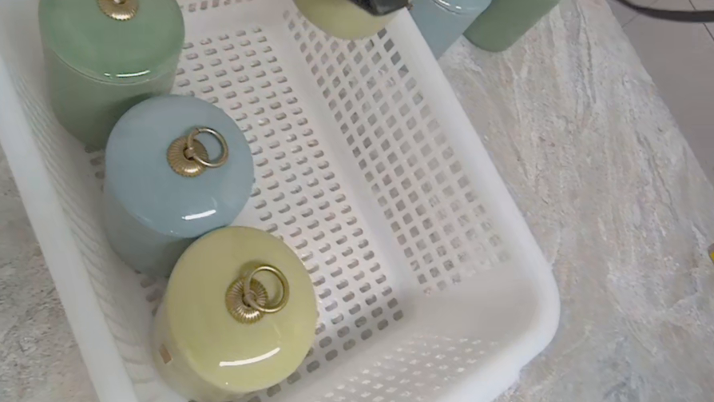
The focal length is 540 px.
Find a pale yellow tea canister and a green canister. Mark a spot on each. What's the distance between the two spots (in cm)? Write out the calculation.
Pale yellow tea canister: at (335, 11), depth ≈ 29.8 cm
Green canister: at (111, 39), depth ≈ 30.1 cm
Gap in the image plane ≈ 12.6 cm
Depth gap = 30.1 - 29.8 = 0.3 cm
Total distance = √(gap in the image plane² + depth gap²) = √(12.6² + 0.3²) = 12.6 cm
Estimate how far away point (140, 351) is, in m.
0.323
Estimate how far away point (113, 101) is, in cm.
32.1
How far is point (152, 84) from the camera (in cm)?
31.8
